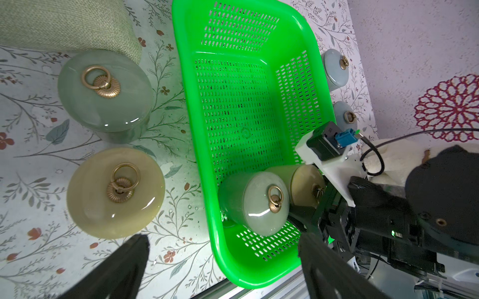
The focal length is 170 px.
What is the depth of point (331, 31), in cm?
50.7
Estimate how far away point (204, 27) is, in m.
0.265
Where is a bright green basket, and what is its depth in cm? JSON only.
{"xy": [258, 100], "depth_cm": 34.7}
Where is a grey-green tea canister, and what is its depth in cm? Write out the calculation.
Position in the image: (105, 91)
Opposite edges: (84, 126), (132, 61)
Size in pixels = sqrt((132 - 84)^2 + (126 - 61)^2) = 81 px
True size ≈ 7.7 cm
Depth = focal length * true size / size in pixels = 170 * 7.7 / 81 = 16.2 cm
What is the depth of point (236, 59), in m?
0.337
